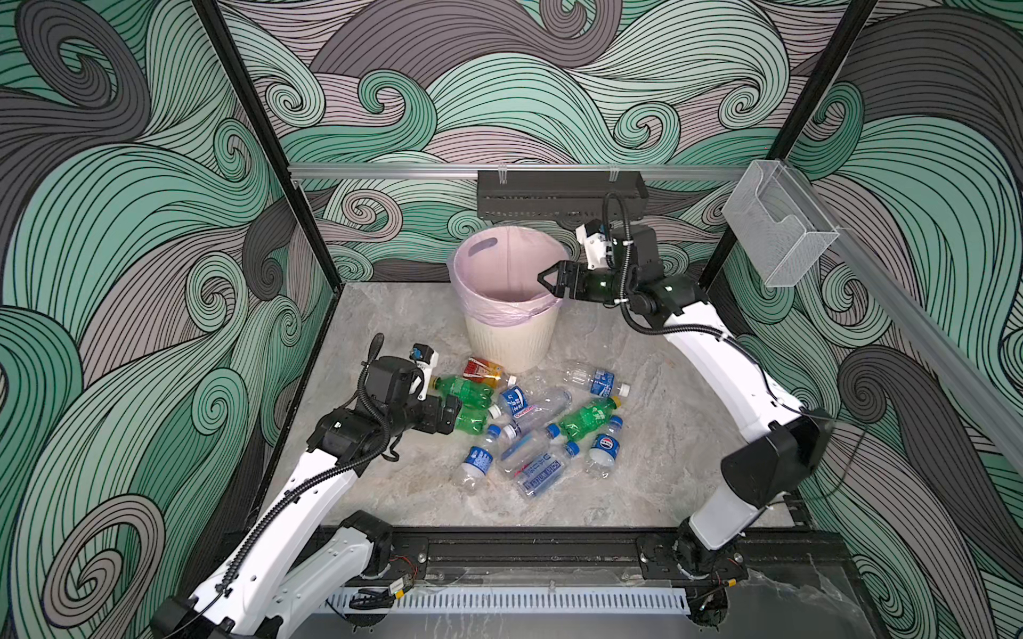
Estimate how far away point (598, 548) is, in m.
0.772
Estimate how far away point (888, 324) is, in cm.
68.6
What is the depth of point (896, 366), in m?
0.670
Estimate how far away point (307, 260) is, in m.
1.115
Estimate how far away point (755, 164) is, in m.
0.885
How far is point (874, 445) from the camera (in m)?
0.713
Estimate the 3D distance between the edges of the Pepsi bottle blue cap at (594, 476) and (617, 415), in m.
0.163
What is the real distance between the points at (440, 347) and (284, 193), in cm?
56.6
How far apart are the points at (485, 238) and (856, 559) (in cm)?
99.9
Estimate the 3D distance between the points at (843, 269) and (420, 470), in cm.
97.2
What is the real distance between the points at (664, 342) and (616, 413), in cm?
29.3
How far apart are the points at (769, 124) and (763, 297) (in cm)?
41.7
